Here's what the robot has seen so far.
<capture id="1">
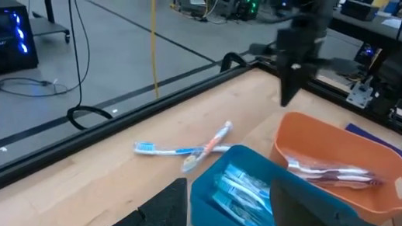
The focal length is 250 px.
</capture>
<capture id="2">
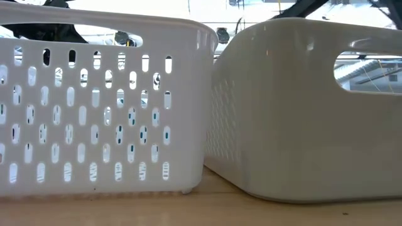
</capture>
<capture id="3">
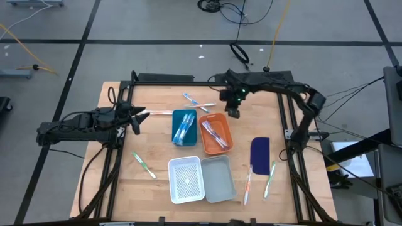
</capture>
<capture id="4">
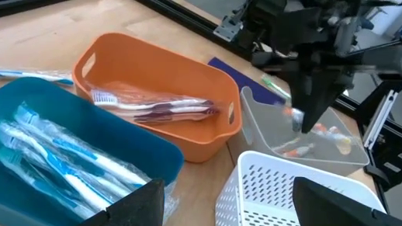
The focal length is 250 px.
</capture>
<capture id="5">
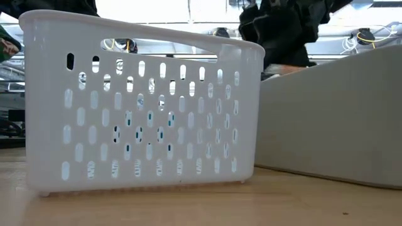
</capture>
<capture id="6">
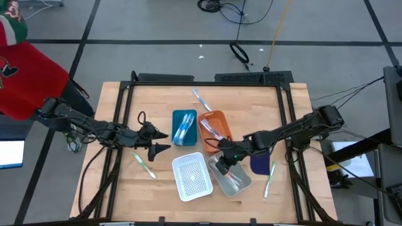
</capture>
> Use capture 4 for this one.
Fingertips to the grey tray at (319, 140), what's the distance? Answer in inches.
14.6 in
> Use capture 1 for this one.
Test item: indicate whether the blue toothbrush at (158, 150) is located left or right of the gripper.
left
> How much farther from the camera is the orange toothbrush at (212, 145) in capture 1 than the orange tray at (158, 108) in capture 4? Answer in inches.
3.8 in
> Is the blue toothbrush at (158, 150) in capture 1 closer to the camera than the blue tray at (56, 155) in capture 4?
no
